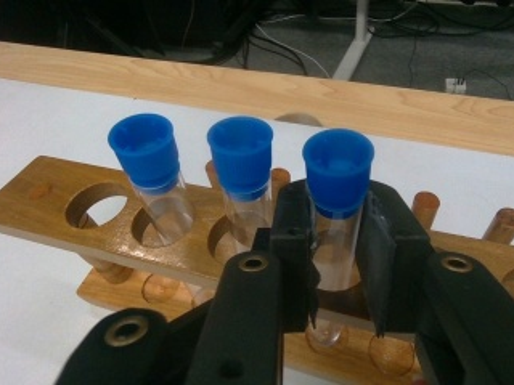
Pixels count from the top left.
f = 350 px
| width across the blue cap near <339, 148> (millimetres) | 12 |
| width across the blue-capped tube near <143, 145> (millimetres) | 15 |
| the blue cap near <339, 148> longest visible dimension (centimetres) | 2 |
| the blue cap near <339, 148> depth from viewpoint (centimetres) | 7 |
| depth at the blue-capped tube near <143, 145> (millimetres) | 94 |
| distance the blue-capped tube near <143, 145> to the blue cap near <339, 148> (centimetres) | 5 |
